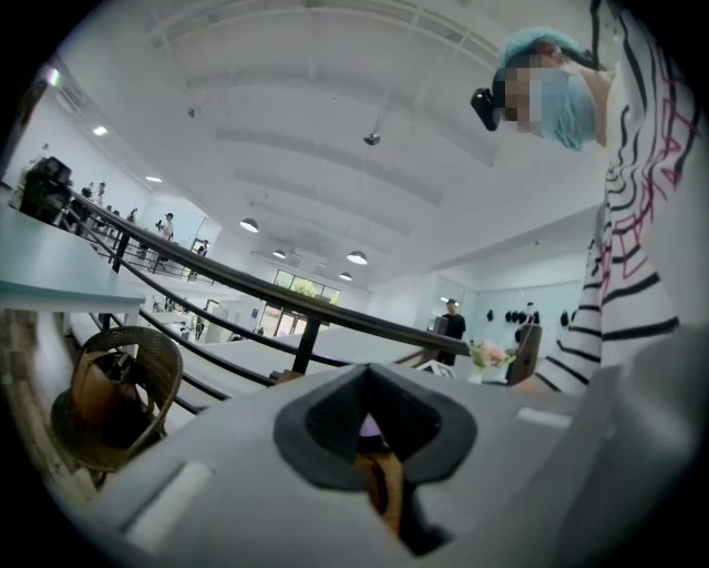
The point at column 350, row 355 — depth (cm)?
It's about 215.3 cm away.
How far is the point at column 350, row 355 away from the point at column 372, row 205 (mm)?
About 4031 mm, straight-line.
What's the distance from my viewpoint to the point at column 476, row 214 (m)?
2.331 m or so.
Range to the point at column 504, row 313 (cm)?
Maybe 361.3 cm.
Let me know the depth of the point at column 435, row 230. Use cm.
Looks like 358.2 cm.
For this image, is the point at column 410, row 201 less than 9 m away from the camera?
yes
